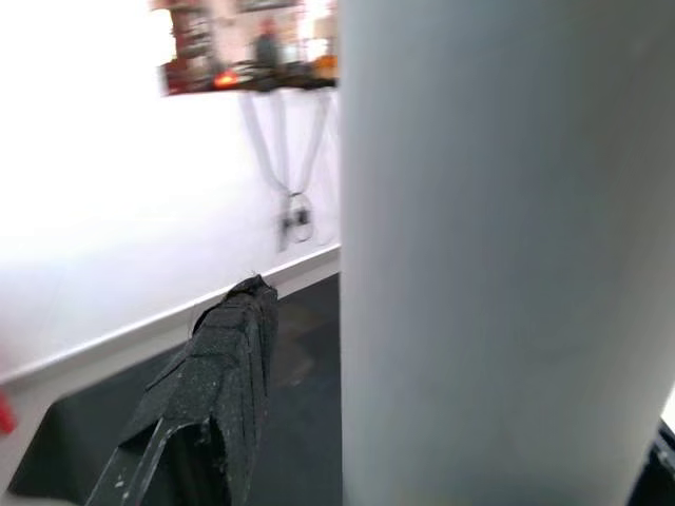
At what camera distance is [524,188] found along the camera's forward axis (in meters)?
0.04

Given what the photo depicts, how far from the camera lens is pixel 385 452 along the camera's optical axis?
0.215 feet

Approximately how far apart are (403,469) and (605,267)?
4.3cm

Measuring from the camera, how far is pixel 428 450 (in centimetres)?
6.2

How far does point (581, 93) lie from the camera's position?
0.04 meters

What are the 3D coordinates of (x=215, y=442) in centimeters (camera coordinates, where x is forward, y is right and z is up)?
(6.2, -1.9, -2.8)

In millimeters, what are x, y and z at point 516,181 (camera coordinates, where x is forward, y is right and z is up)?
(40, 17, 6)

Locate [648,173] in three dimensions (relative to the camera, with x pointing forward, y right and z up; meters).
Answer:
(0.039, 0.028, 0.007)

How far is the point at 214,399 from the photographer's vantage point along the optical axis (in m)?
0.06

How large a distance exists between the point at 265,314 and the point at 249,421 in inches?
0.95

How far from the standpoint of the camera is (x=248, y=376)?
76 mm

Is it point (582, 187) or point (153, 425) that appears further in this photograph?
point (153, 425)

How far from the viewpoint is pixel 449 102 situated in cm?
3.9

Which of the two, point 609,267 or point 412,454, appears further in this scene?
point 412,454

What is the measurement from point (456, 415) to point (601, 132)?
3.9 cm

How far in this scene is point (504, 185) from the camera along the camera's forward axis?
1.59 inches

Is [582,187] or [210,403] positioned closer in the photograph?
[582,187]

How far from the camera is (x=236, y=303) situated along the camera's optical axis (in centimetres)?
8.7
